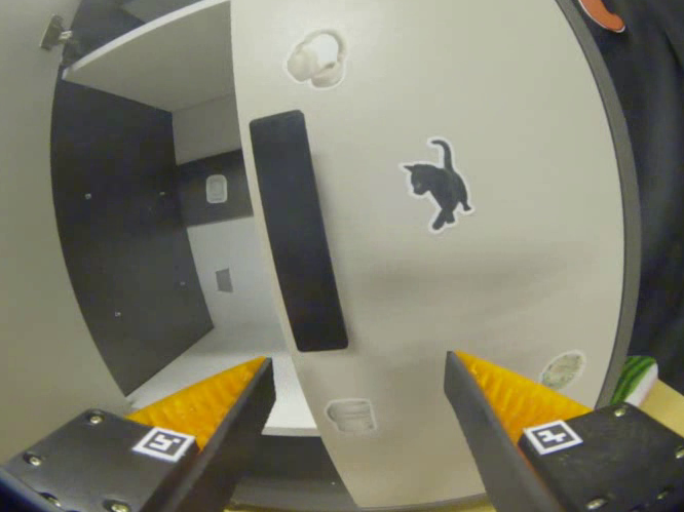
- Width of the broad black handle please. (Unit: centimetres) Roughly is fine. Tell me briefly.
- For the broad black handle, the width is 3 centimeters.
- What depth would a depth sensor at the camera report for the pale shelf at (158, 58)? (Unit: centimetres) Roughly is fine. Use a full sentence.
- Relative to the camera, the pale shelf sits at a depth of 29 centimeters.
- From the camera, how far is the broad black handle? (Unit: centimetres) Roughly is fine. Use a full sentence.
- From where the picture was taken, the broad black handle is about 17 centimeters away.
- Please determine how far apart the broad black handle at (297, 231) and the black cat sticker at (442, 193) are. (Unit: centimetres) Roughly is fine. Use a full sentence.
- From the broad black handle to the black cat sticker it is 9 centimeters.
